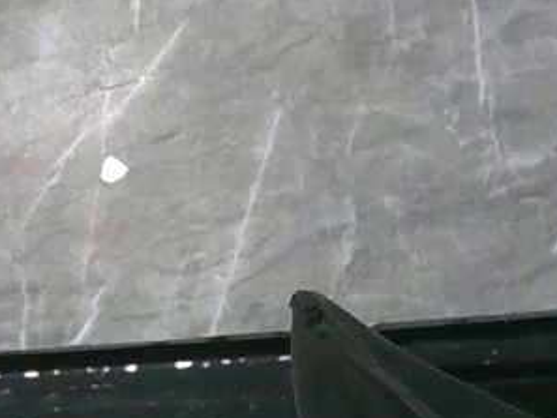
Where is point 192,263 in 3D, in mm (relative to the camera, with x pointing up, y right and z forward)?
(-19, -31, 286)

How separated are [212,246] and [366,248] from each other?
0.169ft

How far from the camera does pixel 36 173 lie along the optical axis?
0.879ft

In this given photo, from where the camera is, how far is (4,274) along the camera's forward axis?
0.947 ft

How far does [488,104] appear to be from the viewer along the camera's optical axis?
25.8 cm

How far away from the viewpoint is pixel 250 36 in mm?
246

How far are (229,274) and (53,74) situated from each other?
0.305 feet

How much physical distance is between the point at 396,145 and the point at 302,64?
40 mm

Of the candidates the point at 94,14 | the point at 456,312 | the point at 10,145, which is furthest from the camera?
the point at 456,312

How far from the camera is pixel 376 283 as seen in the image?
290 millimetres

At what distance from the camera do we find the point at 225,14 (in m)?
0.243

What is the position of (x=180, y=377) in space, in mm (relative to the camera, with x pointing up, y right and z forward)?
(-65, -38, 311)

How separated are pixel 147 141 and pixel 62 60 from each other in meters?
0.038

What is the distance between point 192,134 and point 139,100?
0.066 feet

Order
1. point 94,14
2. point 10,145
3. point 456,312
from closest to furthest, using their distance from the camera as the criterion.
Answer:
1. point 94,14
2. point 10,145
3. point 456,312

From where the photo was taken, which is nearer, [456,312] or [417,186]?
[417,186]

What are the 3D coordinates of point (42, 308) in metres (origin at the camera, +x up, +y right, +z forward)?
(-0.037, -0.089, 0.296)

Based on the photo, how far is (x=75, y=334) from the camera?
0.302 meters

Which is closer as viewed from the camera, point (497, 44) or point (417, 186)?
point (497, 44)

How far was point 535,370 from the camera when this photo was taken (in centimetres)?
30.4

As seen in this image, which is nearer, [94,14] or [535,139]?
[94,14]

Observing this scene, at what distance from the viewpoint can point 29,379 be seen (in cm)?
31.3

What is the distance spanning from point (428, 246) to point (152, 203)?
3.64 inches
